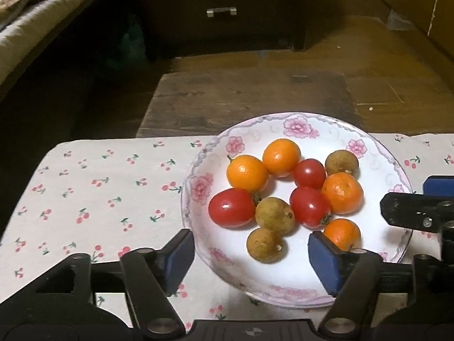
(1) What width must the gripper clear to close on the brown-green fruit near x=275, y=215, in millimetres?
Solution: About 32 mm.
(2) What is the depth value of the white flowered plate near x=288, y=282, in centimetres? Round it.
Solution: About 20 cm.
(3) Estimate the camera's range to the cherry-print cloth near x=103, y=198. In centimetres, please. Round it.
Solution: About 27 cm.
